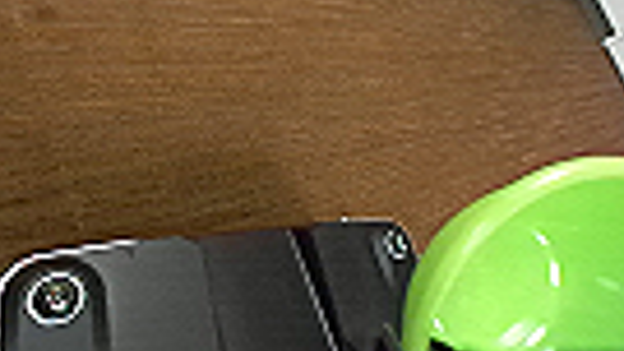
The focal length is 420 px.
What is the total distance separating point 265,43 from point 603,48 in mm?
1982

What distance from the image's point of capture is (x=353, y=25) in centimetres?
121.0

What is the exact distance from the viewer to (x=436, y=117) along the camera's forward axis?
126.9 cm

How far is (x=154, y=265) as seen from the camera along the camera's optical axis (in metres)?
0.559

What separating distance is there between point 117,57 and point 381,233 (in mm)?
665

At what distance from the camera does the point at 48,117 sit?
835 mm

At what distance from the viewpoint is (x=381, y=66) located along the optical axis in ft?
3.984

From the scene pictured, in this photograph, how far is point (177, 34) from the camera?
96.0cm

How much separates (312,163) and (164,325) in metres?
0.553

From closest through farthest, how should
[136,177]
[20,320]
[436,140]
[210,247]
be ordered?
[20,320]
[210,247]
[136,177]
[436,140]

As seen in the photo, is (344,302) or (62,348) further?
(344,302)

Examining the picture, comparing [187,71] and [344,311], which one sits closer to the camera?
[344,311]

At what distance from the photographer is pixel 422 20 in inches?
55.19

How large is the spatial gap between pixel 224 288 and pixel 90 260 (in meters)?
0.191

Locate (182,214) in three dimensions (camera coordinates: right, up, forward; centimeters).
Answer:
(-25.4, -7.7, 83.8)

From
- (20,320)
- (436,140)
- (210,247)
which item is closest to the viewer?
(20,320)

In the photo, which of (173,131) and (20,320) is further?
(173,131)

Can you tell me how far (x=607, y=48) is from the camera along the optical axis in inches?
83.11

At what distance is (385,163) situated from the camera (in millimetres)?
1100

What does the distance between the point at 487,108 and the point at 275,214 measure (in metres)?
0.916

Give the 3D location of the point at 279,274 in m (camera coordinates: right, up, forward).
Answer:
(-0.052, -0.162, 0.691)

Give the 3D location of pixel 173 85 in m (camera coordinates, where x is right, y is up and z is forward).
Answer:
(-0.305, 0.199, 0.932)

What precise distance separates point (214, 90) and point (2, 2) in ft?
1.437
